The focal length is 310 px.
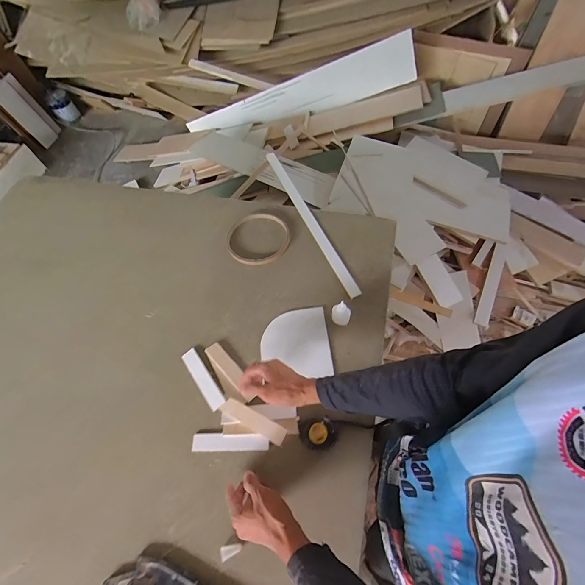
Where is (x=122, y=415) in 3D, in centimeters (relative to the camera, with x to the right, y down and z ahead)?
(-34.1, 24.6, 62.6)

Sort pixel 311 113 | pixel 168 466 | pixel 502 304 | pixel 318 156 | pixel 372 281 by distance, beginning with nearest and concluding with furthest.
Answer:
pixel 168 466
pixel 372 281
pixel 502 304
pixel 318 156
pixel 311 113

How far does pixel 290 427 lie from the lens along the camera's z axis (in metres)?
0.597

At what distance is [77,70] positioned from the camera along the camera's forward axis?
2.061 m

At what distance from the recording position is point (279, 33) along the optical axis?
1.939m

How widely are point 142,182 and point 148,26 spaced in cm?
83.3

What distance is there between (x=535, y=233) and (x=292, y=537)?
1.543 meters

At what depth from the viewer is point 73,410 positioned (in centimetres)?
62.4

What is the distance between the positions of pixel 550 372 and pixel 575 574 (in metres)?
0.127

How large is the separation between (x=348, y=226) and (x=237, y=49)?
172.7 centimetres

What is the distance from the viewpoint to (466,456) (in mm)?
298

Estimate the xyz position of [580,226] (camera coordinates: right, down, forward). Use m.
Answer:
(1.301, -0.300, 1.410)

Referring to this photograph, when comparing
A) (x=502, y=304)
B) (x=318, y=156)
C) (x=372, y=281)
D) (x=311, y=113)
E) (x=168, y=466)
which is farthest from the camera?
(x=311, y=113)

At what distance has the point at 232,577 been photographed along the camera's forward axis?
51.1cm

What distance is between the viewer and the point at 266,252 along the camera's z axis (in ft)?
2.648

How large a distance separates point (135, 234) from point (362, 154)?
3.603 feet

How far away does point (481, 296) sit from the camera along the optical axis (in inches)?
51.99

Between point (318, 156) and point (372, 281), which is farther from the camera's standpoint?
point (318, 156)

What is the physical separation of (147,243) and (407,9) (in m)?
1.834

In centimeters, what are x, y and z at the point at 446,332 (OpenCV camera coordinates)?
(64.5, 16.6, 130.7)

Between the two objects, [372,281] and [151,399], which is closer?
[151,399]

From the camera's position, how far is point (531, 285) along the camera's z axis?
1.367 metres

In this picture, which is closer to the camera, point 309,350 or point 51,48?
point 309,350
